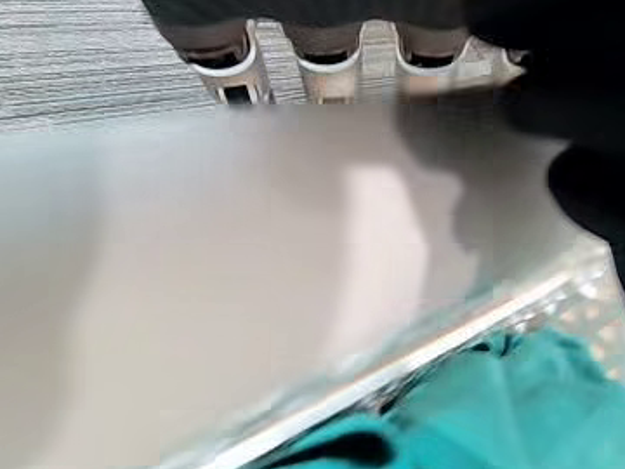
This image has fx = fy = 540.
[request] Depth to the surface at column 42, row 287, please.
A) 8.0 centimetres
B) 4.1 centimetres
[reply] A) 8.0 centimetres
[request] Is the distance from the camera to the surface at column 30, row 454 smaller than the distance from the camera to the surface at column 382, row 204?
A) Yes
B) No
[reply] A) Yes
[request] From where this photo was taken, how far away is the surface at column 113, row 261?
A) 8.4 centimetres
B) 5.0 centimetres
[reply] A) 8.4 centimetres
